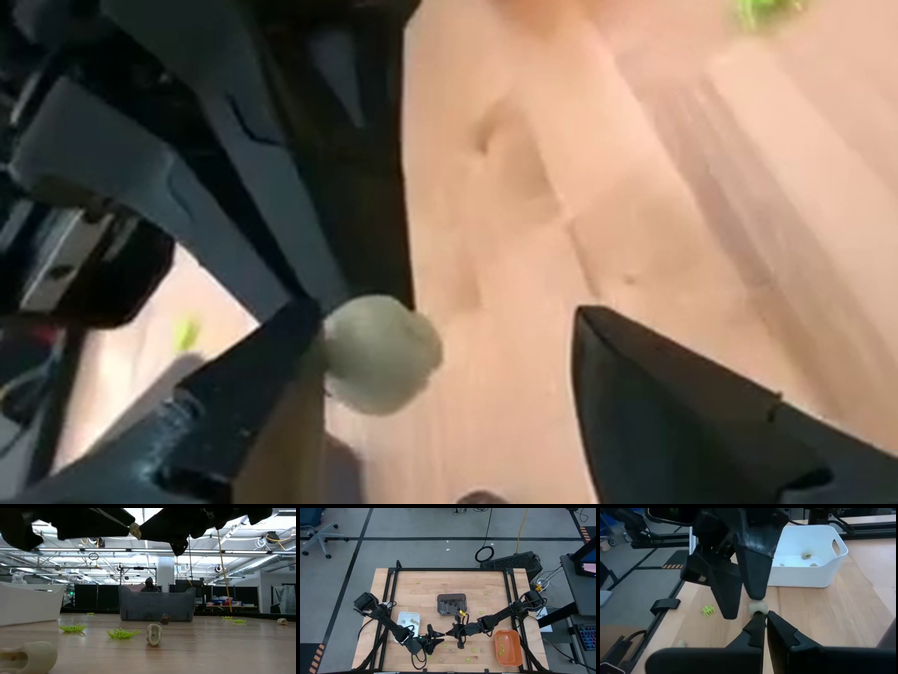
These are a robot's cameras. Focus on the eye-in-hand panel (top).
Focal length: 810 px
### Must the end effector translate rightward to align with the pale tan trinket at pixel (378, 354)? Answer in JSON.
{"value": false}

